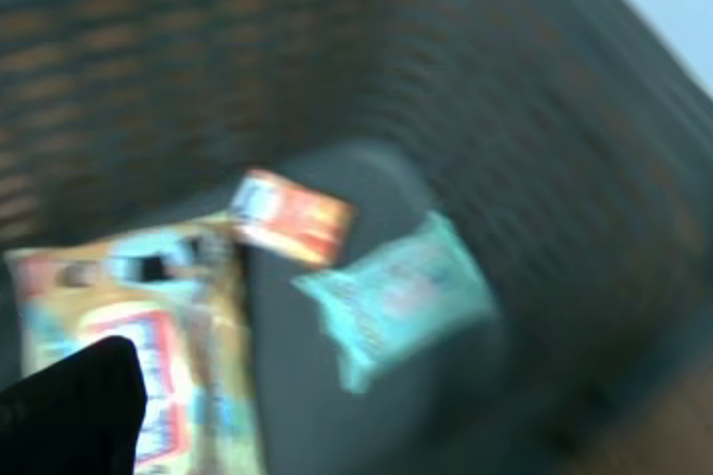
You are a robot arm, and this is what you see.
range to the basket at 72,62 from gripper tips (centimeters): 31
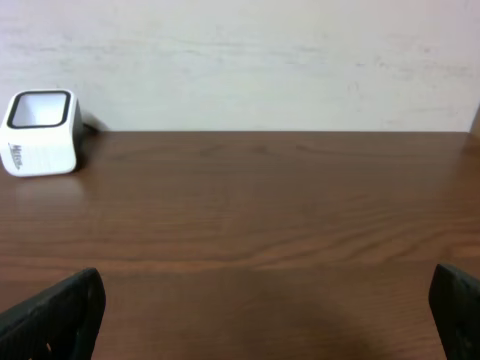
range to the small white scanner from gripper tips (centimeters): 45
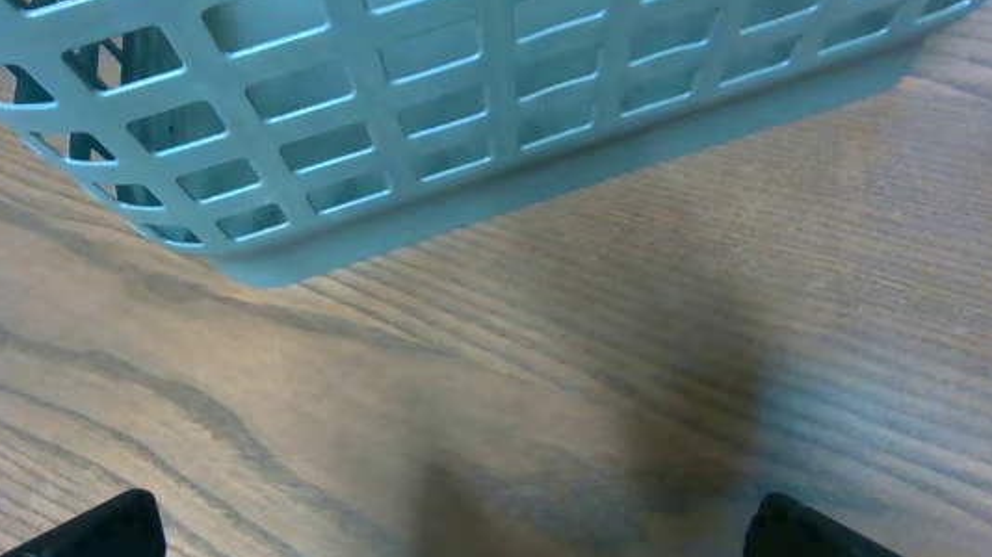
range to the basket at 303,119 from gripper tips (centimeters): 12
